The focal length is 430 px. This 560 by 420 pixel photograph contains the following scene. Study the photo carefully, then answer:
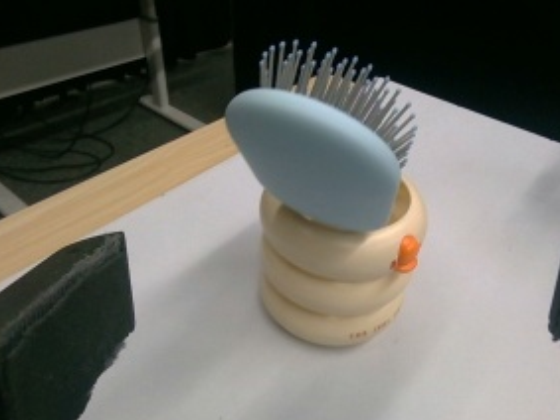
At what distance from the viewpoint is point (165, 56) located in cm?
218.8

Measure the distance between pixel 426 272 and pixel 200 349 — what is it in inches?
7.30

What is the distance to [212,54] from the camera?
242.4cm

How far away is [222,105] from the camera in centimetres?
196.6

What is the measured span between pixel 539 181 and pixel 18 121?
1901 mm

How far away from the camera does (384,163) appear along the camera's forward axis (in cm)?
14.3

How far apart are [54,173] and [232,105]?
157.2cm

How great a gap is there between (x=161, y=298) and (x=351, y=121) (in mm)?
227

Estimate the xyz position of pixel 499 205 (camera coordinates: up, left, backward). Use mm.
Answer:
(5, -219, -415)

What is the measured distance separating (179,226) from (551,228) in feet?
1.12

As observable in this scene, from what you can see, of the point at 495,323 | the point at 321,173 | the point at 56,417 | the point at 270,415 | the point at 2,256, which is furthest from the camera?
the point at 2,256

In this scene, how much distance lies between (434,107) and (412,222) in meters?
0.39

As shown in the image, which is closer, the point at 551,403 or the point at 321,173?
the point at 321,173

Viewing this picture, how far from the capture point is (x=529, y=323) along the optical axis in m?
0.30

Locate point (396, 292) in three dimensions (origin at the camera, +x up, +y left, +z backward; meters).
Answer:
(-0.051, -0.072, -0.260)

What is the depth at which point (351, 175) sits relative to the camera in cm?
15.3

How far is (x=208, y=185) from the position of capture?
0.42 meters

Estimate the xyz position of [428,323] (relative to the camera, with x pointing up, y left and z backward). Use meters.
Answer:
(-0.082, -0.107, -0.302)

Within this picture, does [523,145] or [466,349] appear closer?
[466,349]

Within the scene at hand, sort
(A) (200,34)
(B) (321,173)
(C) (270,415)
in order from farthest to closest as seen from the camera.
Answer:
(A) (200,34) → (C) (270,415) → (B) (321,173)

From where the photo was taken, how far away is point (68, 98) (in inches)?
76.82

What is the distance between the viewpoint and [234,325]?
296mm

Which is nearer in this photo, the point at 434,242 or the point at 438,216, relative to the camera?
the point at 434,242
